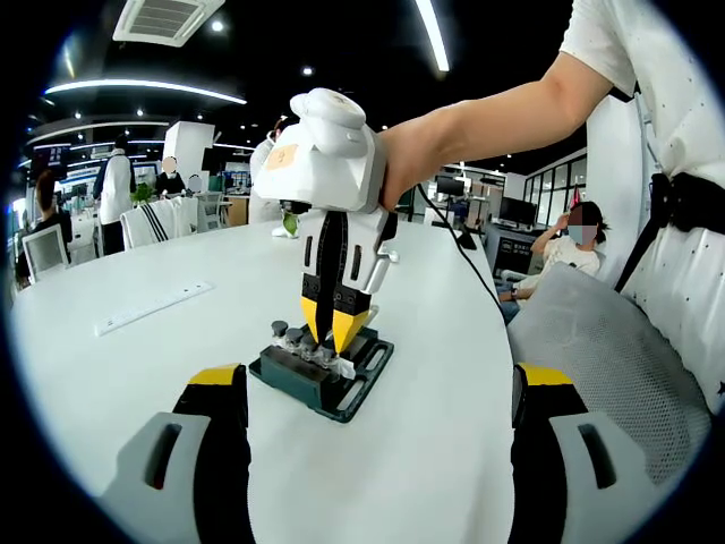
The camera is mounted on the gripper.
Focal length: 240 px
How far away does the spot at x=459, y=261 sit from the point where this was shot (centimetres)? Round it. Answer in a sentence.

The camera is 86 centimetres from the spot at x=459, y=261.

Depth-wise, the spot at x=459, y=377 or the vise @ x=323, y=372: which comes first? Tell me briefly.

Should be the vise @ x=323, y=372.

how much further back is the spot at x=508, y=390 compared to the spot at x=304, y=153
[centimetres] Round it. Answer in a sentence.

The spot at x=508, y=390 sits 11 centimetres further back.

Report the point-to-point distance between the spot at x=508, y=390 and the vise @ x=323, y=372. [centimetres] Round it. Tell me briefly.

Roughly 23 centimetres in a straight line.

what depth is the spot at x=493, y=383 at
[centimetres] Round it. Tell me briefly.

Roughly 26 centimetres.

